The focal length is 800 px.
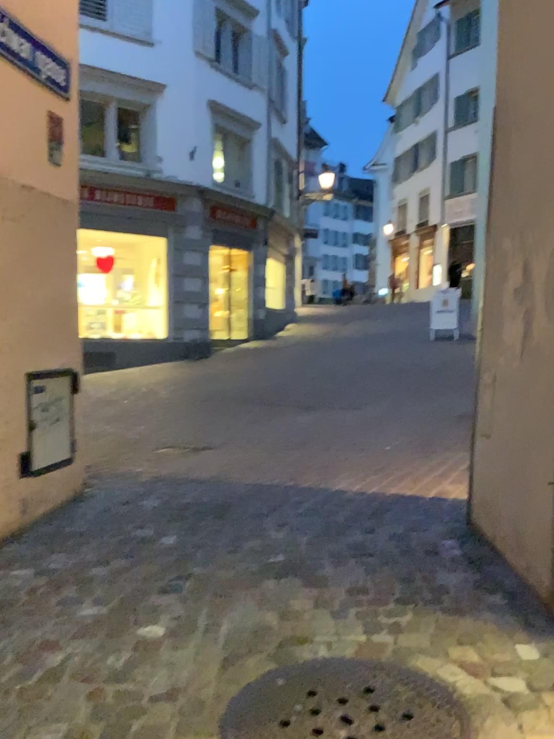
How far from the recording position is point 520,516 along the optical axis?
313cm

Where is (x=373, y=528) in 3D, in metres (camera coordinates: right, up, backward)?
(0.48, -0.78, -3.93)

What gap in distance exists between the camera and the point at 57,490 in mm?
4479

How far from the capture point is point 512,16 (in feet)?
10.1

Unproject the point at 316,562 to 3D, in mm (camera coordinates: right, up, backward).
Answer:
(174, -832, -3442)

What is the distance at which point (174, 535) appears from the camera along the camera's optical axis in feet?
12.8

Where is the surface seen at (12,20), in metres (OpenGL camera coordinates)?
(-1.25, 1.65, -3.88)

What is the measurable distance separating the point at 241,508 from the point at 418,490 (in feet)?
3.26

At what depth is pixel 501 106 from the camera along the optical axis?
3.14m

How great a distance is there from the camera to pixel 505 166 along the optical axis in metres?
3.20

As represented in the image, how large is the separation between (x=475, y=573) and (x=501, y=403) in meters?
0.70

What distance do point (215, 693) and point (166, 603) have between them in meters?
0.71

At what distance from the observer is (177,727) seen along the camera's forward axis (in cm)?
221

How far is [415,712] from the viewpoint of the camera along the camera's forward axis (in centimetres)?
225

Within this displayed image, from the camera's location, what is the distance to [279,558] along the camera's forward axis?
3511 millimetres

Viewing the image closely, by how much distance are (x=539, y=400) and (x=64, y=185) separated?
9.59 ft

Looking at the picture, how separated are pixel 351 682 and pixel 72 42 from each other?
3.97 meters
